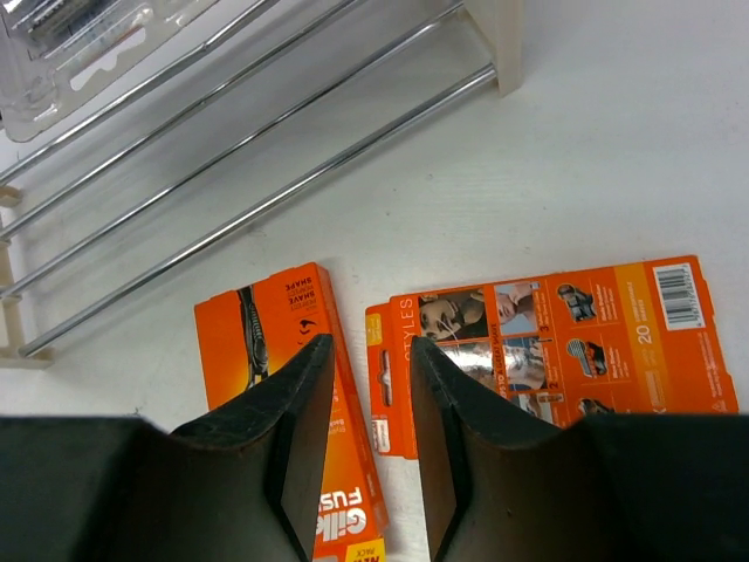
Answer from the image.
<question>So how far away from us is the orange pack at pixel x=576, y=344 in this picture in cm? Tell me briefly.</question>
<answer>Somewhere near 25.5 cm.</answer>
<question>Check: the orange pack at pixel x=576, y=344 lies to the left of the end effector? Answer yes or no.</question>
<answer>no</answer>
